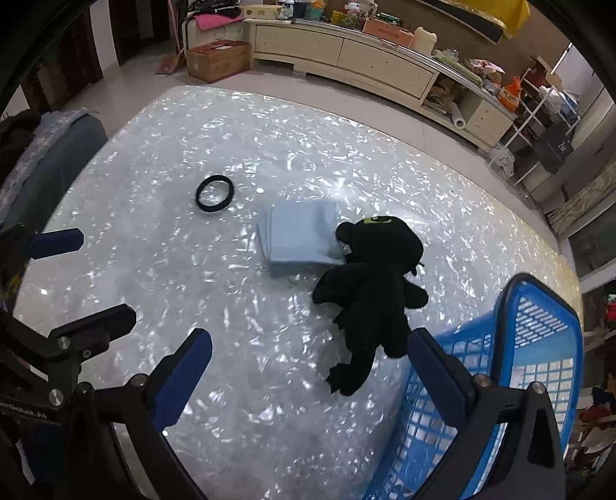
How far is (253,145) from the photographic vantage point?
280 millimetres

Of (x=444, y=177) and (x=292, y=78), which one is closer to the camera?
(x=444, y=177)

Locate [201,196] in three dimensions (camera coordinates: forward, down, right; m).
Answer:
(0.237, -0.073, -0.121)

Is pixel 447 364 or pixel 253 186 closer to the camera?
pixel 447 364

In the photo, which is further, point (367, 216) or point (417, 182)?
point (417, 182)

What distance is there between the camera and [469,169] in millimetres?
1089

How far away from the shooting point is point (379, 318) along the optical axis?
0.165 m

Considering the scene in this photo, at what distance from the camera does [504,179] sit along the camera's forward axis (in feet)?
3.842

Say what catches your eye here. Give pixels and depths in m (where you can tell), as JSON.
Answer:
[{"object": "blue mesh basket", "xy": [539, 346]}, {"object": "black ring", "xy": [215, 192]}, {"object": "shiny white table", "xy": [239, 154], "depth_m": 0.270}, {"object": "black plush toy", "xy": [374, 281], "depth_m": 0.176}, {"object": "folded light-blue cloth", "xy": [302, 237], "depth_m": 0.232}]

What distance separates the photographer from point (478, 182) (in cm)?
106.5

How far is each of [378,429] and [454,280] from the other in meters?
0.192

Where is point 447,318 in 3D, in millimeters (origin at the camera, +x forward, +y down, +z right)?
(230, 64, 157)

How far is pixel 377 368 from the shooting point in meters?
0.200

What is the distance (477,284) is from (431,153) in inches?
43.29

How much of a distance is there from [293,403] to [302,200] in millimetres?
206

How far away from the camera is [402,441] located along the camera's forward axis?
15.2 cm

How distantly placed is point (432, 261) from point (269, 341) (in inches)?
7.99

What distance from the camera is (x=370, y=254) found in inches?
7.55
